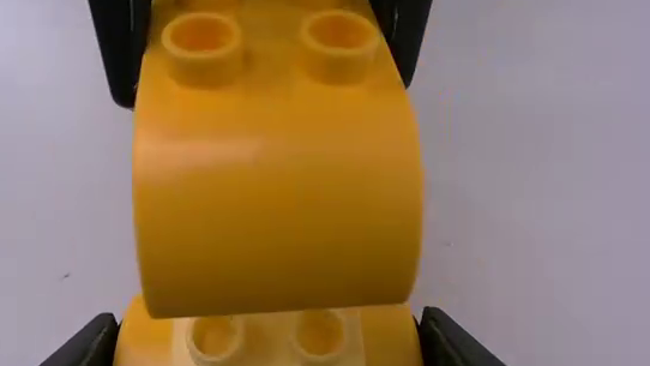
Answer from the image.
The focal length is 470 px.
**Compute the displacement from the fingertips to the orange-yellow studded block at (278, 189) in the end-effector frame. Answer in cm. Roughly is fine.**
0 to the right, then 5 up, then 2 back

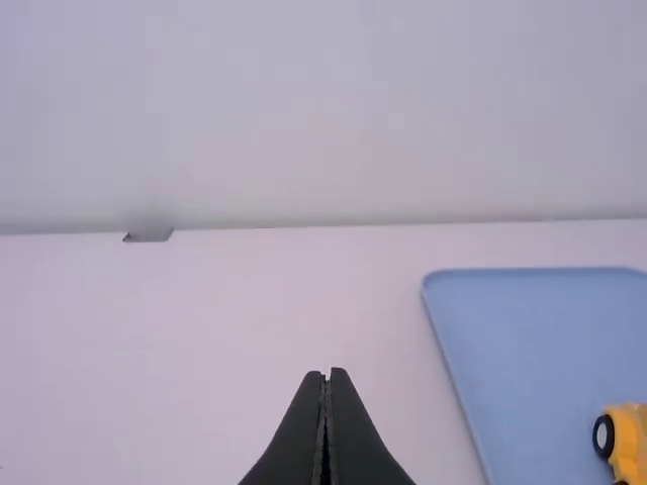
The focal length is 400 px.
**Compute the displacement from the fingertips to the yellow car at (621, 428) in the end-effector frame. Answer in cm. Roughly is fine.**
19 to the right, then 14 down, then 11 forward

